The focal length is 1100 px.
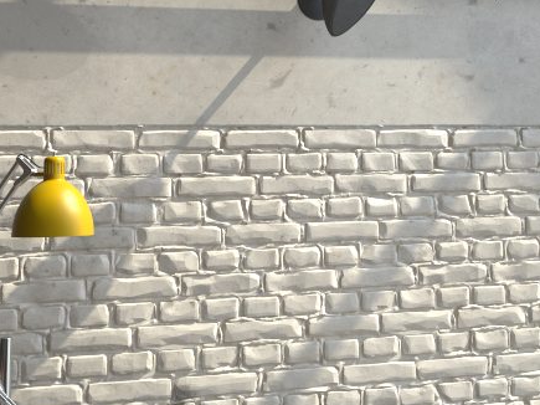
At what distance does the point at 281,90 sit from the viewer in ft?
12.1

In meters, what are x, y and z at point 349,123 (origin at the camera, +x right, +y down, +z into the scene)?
(0.27, -0.27, 3.74)

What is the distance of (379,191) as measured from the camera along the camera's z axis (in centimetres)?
377

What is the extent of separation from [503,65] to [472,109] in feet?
0.67

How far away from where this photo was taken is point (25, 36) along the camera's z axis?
3.50m

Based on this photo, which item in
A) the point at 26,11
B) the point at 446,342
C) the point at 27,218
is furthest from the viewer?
the point at 446,342

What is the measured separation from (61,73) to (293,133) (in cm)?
78

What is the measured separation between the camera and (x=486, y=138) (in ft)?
12.7

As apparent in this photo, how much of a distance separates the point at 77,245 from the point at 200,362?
54 centimetres

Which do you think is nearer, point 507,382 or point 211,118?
point 211,118

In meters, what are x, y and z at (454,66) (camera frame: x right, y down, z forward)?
(0.65, -0.47, 3.83)

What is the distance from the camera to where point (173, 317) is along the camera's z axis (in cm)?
361

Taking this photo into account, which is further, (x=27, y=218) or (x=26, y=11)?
(x=26, y=11)

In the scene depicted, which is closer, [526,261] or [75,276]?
[75,276]

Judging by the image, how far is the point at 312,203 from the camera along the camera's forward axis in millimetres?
3710

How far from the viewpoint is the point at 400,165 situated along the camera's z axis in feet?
12.4

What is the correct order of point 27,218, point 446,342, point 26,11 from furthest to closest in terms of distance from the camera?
point 446,342
point 26,11
point 27,218

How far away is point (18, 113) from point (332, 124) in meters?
1.02

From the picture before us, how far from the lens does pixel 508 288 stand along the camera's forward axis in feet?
12.7

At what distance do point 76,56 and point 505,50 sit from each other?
4.94 ft

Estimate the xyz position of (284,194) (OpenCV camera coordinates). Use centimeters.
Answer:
(5, -3, 369)

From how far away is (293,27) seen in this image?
369cm

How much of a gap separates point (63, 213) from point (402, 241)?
4.58 feet
